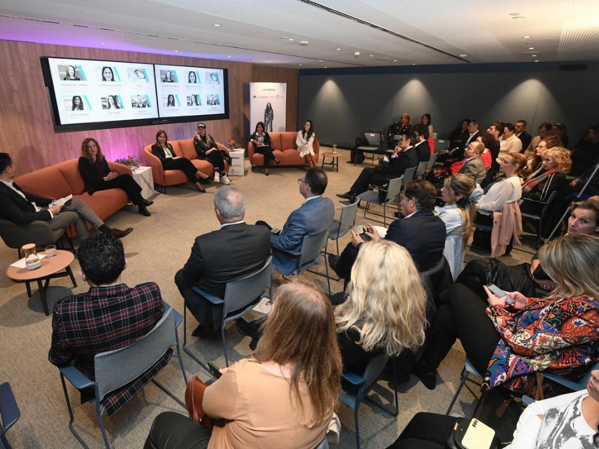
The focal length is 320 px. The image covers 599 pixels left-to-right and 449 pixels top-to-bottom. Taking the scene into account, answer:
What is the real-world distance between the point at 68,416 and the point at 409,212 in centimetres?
290

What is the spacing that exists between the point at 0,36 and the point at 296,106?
30.8 feet

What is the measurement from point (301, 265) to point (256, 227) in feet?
2.59

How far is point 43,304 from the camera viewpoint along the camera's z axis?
304 centimetres

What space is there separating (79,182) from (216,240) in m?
4.07

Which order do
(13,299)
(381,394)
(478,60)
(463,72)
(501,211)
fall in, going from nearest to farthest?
(381,394) < (13,299) < (501,211) < (478,60) < (463,72)

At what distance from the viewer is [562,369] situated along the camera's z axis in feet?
5.50

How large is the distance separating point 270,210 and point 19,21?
3917 mm

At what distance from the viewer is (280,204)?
6094 mm

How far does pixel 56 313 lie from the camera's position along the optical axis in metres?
1.57

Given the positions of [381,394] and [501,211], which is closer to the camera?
[381,394]

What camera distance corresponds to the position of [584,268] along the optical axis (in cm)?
174

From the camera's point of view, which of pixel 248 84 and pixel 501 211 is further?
pixel 248 84

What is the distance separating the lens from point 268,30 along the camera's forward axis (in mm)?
4200

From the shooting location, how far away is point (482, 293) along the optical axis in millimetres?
2474

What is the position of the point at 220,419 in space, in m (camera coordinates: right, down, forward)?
(-0.30, 0.75, 1.24)

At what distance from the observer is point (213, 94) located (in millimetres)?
8971

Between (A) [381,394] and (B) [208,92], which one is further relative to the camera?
(B) [208,92]

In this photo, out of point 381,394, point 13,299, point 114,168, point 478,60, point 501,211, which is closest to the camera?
point 381,394

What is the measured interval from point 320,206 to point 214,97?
734 cm

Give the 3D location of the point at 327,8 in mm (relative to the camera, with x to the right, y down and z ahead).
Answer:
(273, -2096, 3122)

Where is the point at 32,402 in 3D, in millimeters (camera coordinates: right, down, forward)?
(-1799, 1202, 2193)

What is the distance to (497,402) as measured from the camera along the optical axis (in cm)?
227
